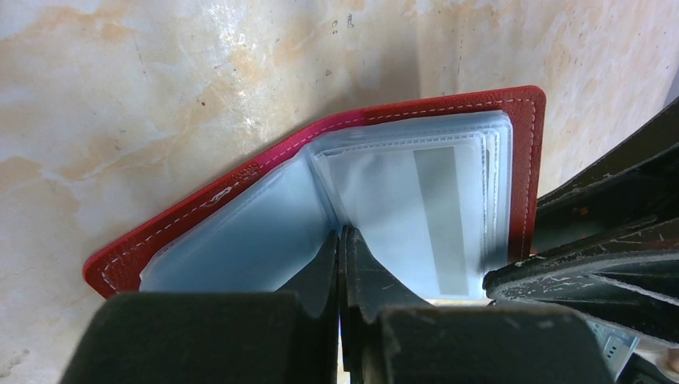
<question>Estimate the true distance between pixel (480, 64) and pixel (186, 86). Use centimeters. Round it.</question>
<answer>about 15 cm</answer>
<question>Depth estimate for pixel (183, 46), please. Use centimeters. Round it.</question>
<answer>about 9 cm</answer>
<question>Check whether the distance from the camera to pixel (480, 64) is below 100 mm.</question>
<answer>no</answer>
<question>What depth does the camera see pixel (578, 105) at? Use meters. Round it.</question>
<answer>about 0.29 m</answer>
